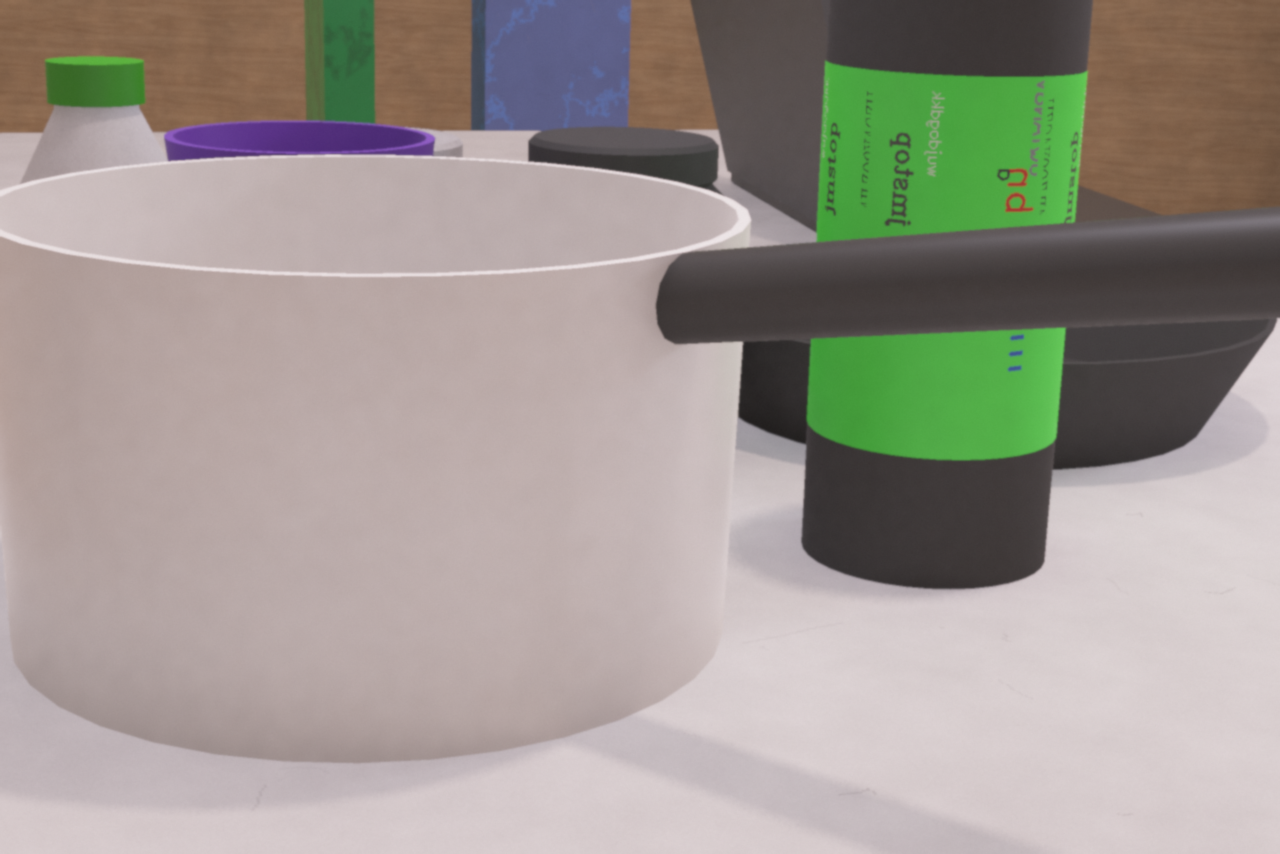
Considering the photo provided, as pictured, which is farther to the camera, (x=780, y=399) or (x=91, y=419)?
(x=780, y=399)

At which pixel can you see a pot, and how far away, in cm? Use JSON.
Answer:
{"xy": [442, 428], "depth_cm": 43.5}

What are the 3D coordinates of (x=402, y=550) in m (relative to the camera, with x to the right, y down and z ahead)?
(-0.053, 0.028, 0.442)

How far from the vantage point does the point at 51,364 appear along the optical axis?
1.481 feet

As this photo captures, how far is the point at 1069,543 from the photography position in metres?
0.63

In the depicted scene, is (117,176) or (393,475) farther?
(117,176)

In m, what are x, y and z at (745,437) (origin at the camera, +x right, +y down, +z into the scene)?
(0.040, 0.004, 0.739)

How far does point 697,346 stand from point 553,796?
0.11 metres

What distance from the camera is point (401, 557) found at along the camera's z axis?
0.44 meters

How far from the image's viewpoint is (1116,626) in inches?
21.86

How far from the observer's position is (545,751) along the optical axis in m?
0.46

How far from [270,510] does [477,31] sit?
2045 millimetres

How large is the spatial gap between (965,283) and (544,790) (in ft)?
0.48

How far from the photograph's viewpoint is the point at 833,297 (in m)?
0.43

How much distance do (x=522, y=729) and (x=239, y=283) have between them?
0.12m

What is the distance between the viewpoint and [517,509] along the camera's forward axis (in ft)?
1.47

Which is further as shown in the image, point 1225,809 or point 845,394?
point 845,394

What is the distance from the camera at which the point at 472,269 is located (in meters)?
0.62
